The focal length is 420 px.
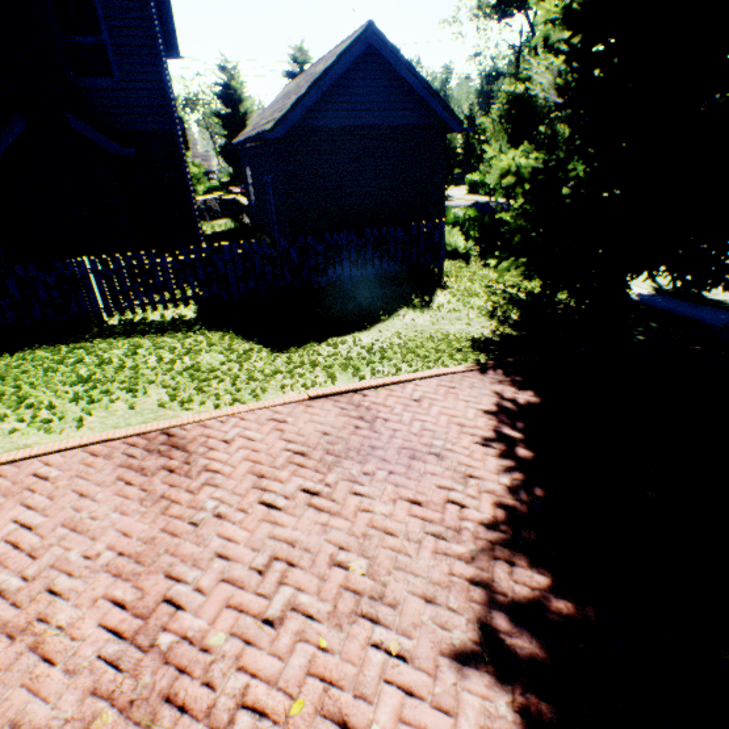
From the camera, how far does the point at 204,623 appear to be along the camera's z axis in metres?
3.24

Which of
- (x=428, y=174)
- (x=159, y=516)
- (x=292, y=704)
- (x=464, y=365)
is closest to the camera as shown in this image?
(x=292, y=704)

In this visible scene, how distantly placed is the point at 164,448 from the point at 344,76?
10.7 metres

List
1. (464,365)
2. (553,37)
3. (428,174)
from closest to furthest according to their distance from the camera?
(464,365) < (553,37) < (428,174)

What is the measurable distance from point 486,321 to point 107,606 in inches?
337

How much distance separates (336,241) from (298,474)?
654 centimetres

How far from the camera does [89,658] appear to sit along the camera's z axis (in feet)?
9.97

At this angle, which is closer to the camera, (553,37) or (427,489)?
(427,489)

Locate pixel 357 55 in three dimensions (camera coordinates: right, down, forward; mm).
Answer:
(-150, -7872, 10544)

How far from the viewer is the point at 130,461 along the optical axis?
4978 mm

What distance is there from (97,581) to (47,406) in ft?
11.1

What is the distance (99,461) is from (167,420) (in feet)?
2.97

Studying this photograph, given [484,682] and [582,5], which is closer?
[484,682]

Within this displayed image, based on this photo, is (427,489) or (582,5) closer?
(427,489)

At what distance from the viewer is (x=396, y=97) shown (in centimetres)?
1174

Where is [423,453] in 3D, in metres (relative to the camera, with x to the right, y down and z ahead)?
(0.73, 1.09, 5.12)

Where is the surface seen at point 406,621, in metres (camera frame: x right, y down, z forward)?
(0.33, 1.95, 3.23)

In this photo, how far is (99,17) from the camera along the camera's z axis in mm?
9015

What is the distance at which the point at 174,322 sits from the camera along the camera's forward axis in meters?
8.87

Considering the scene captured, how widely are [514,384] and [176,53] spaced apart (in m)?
19.8

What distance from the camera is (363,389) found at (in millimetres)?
6529

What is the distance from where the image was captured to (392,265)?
10561mm

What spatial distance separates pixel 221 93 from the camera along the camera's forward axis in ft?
106
